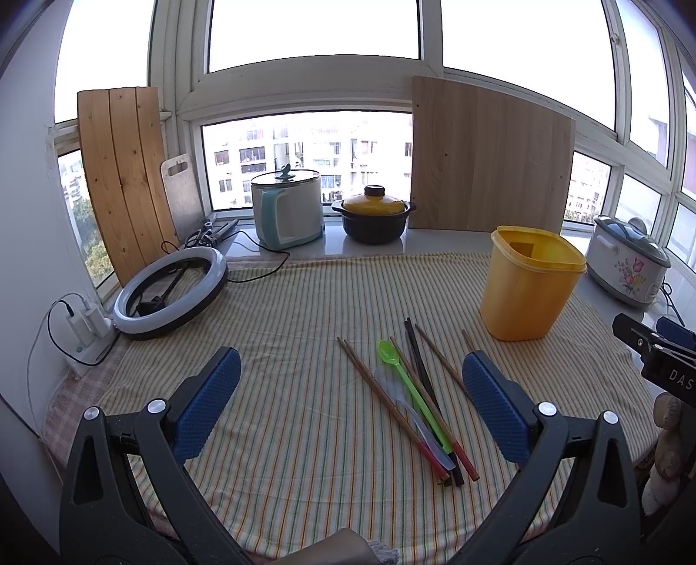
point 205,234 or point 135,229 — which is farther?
point 205,234

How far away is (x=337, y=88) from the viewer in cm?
55.2

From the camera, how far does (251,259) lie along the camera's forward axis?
0.555m

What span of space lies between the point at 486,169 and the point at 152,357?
833 mm

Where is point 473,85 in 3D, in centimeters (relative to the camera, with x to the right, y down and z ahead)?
(32.0, -48.6, 50.6)

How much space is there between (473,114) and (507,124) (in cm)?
11.0

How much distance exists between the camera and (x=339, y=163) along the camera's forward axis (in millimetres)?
725

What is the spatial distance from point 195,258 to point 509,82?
3.270 ft

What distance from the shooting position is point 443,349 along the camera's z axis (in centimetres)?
33.9

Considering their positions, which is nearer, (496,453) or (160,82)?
(496,453)

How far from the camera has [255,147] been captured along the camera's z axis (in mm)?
689

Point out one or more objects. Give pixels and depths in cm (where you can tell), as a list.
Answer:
- green plastic spoon (389, 353): 32.8 cm
- charger (85, 326)
- empty yellow tub (528, 283): 27.8 cm
- teal-and-white cooker (289, 208): 54.2 cm
- yellow lid (373, 204): 58.4 cm
- ring light (170, 291)

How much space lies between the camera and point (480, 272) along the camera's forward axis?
1.656 feet

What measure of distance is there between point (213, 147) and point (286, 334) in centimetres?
65.1

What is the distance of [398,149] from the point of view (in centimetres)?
70.1

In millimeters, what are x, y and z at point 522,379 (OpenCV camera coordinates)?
(230, 138, 281)

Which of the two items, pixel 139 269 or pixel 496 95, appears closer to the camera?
pixel 139 269

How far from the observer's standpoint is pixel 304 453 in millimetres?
221
